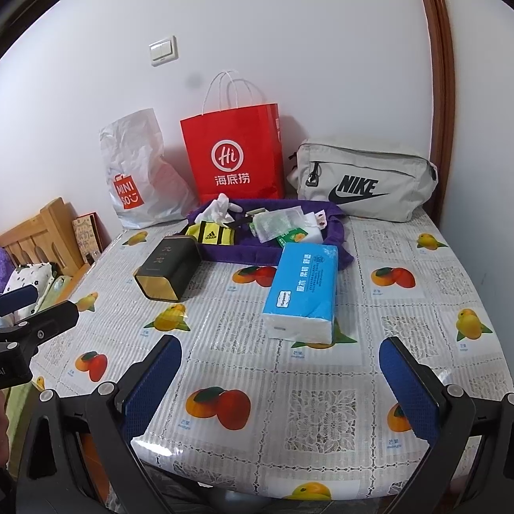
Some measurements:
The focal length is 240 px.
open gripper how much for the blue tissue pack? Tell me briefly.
About 8.7cm.
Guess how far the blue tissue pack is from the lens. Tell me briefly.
29.3cm or so.
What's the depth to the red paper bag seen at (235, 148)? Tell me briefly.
Roughly 53.3cm from the viewpoint.
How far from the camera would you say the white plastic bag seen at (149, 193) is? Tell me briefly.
That's 53.7cm.
